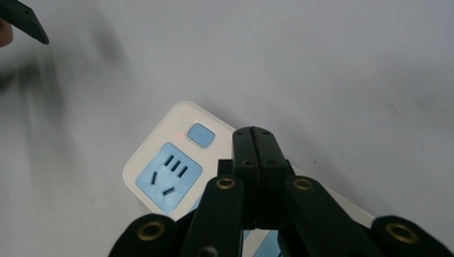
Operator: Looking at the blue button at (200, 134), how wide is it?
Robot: Around 1.2 cm across.
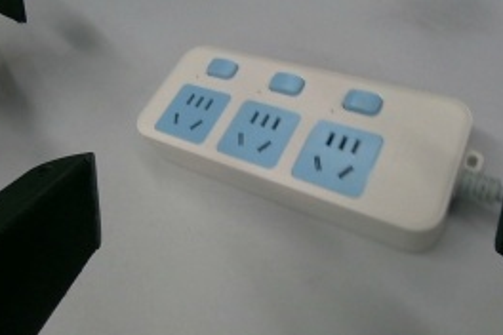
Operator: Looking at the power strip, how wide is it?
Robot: Around 7.4 cm across.
